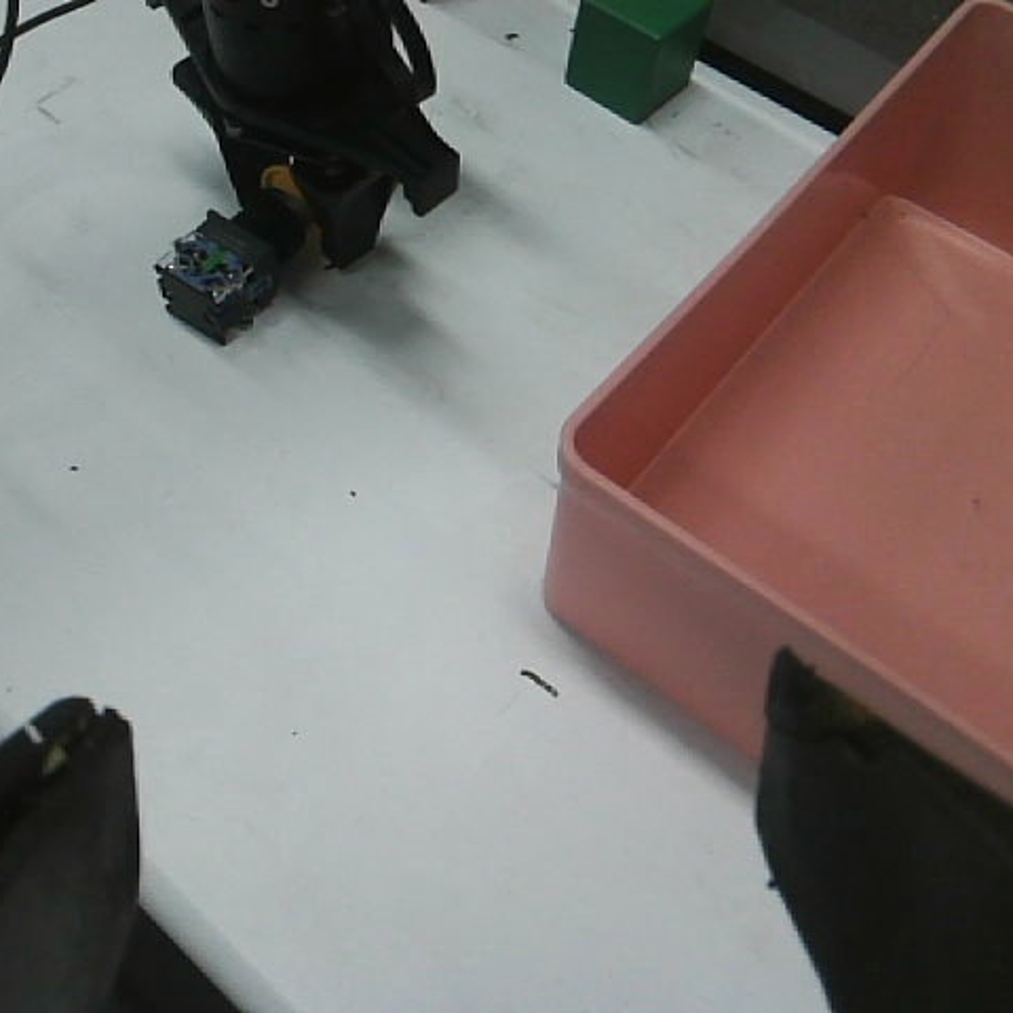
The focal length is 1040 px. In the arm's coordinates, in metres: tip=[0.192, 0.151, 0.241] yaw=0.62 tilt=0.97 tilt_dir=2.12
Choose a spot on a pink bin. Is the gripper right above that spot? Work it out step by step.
Pink bin: at (841, 465)
Going straight down, the gripper lands: below the image
Offset right in the image ≈ 0.183 m
Offset up in the image ≈ 0.203 m
Image right, in the arm's axes = (cos(yaw), sin(yaw)) = (cos(0.62), sin(0.62)) = (0.814, 0.581)
Image up, in the arm's axes = (-sin(yaw), cos(yaw)) = (-0.581, 0.814)
Move = offset right * image right + offset up * image up = 0.183 * (0.814, 0.581) + 0.203 * (-0.581, 0.814) = (0.031, 0.272) m
Target = tip + move = (0.192, 0.151) + (0.031, 0.272) = (0.223, 0.423) m
Distance to move = sqrt(0.031^2 + 0.272^2) = 0.274 m
Lined up (within 0.02 m)? 0.274 >= 0.02, so no
